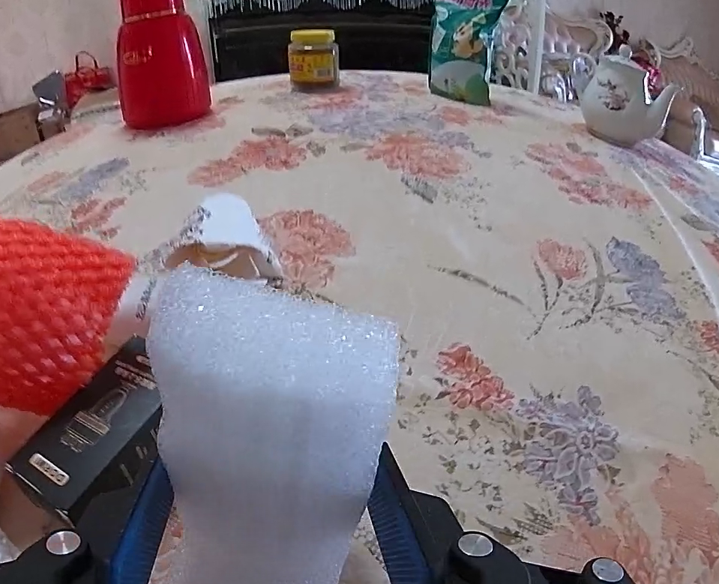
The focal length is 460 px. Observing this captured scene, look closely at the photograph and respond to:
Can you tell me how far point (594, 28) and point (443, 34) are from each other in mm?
3113

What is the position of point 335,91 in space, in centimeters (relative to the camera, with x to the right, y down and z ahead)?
(-2.9, -35.0, 75.6)

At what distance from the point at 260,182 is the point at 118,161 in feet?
0.677

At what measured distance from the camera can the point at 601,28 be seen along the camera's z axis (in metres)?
2.769

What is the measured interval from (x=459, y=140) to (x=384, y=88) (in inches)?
11.70

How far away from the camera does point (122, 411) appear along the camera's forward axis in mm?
152

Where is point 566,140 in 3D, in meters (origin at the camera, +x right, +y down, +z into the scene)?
(0.320, -0.231, 0.626)

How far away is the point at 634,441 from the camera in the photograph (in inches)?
7.98

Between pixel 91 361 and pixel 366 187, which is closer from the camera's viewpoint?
pixel 91 361

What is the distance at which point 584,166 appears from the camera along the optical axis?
53.6cm

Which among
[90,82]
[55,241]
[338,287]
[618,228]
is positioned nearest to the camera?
[55,241]

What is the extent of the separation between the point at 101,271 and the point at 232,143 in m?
0.406

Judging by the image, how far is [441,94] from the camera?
0.758 metres

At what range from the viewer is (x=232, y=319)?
0.293 ft

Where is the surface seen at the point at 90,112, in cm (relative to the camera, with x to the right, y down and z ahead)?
(-154.1, -113.3, 228.4)

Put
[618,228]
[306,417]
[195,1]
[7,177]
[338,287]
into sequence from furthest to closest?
[195,1]
[7,177]
[618,228]
[338,287]
[306,417]

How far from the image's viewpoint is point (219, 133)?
55.5 centimetres

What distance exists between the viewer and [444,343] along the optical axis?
0.836 feet

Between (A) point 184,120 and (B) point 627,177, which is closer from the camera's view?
(B) point 627,177

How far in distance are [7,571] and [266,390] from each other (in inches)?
2.42

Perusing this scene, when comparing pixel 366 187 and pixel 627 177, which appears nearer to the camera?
pixel 366 187

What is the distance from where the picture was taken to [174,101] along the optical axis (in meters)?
0.579

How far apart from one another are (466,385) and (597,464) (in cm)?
8.0
